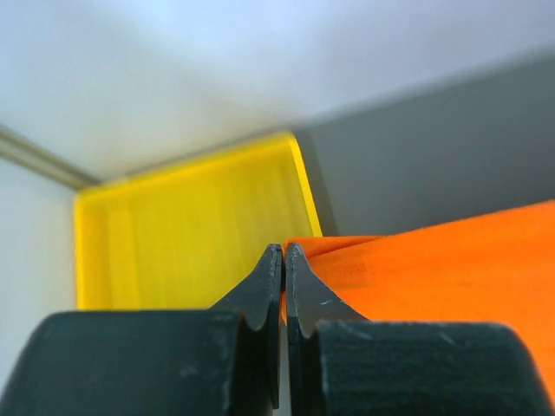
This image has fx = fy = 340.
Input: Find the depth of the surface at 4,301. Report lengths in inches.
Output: 15.8 inches
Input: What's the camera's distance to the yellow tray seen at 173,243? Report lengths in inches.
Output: 21.9 inches
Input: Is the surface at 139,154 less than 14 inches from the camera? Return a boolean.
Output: false
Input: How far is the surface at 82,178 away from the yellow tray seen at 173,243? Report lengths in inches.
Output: 7.5 inches
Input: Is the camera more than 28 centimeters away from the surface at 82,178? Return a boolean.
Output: true
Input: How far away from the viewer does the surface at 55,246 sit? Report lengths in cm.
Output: 50.1 centimeters
